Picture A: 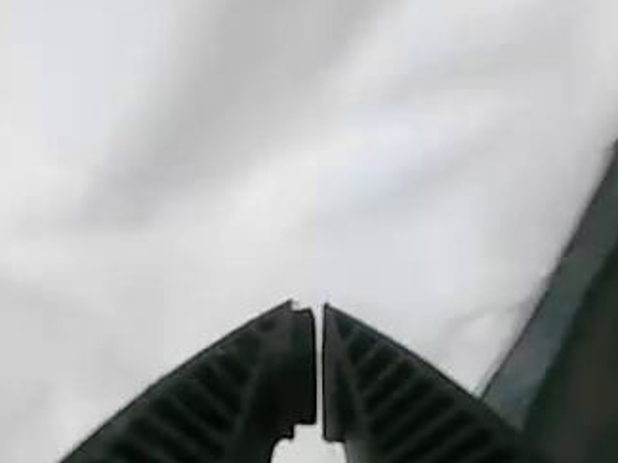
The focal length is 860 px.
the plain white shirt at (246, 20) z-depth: 19.3 cm
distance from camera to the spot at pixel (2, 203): 20.2 cm
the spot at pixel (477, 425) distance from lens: 10.4 cm
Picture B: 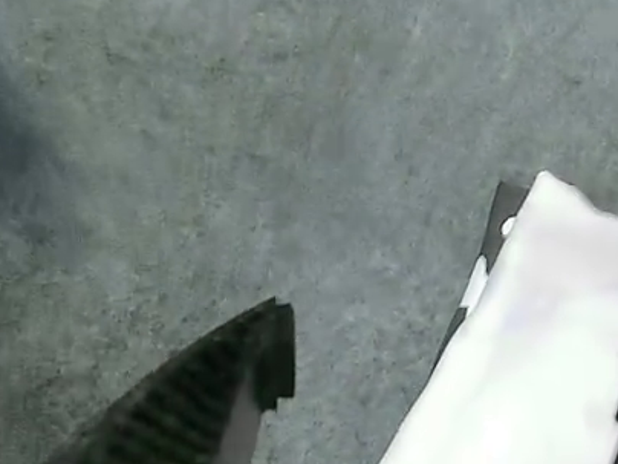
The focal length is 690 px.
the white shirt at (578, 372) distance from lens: 25.8 cm
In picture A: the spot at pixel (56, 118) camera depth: 19.8 cm
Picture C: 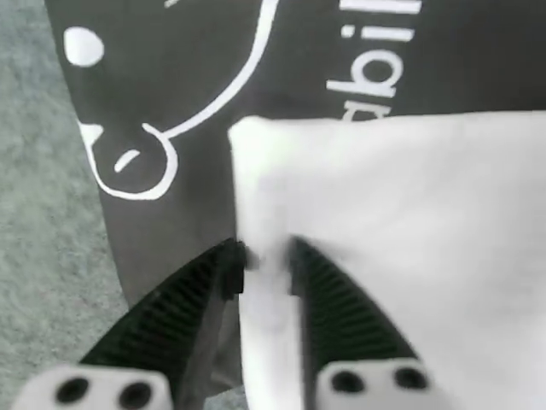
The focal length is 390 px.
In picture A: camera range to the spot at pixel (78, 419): 21.6 cm
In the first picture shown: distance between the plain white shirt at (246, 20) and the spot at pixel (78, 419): 10.4 cm
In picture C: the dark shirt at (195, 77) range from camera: 11.0 cm
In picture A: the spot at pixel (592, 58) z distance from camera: 19.6 cm
